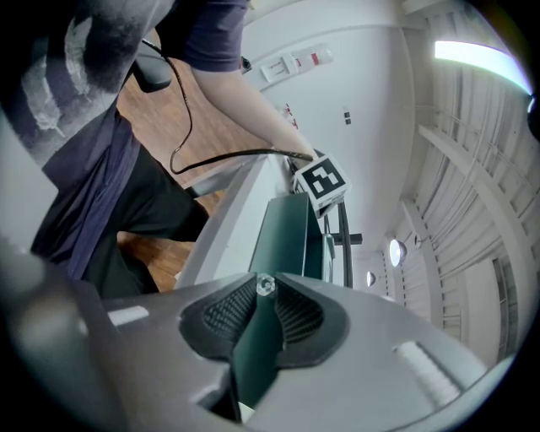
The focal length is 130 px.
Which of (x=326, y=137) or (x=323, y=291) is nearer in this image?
(x=323, y=291)

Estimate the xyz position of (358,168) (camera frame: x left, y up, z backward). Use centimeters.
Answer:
(-167.9, 88.1, -208.5)

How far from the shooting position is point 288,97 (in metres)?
1.563

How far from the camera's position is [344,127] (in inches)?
66.61

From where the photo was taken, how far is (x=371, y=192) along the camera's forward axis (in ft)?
7.623

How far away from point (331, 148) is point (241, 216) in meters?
2.491

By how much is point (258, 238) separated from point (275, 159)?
0.131 metres

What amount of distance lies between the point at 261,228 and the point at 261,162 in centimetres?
9.4

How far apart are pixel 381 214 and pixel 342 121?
2.438m

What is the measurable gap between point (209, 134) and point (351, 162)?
7.705ft

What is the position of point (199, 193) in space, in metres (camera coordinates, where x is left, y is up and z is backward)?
(0.204, 0.059, -0.337)

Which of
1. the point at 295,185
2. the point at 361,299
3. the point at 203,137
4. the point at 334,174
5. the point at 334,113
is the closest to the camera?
the point at 361,299

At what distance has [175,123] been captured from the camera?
66.3 centimetres

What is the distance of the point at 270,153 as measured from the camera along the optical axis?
0.579ft

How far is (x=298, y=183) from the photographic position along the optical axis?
18.0 centimetres

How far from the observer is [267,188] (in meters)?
0.167

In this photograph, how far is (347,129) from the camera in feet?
5.573

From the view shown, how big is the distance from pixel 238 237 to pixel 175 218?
0.787 feet

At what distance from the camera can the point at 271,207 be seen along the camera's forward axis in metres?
0.164

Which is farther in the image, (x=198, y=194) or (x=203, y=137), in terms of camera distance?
(x=203, y=137)

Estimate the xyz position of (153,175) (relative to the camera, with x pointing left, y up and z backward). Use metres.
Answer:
(0.236, 0.079, -0.199)

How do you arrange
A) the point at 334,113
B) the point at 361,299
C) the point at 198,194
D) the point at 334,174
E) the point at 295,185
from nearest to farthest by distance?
the point at 361,299, the point at 334,174, the point at 295,185, the point at 198,194, the point at 334,113

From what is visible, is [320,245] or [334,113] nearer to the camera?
[320,245]
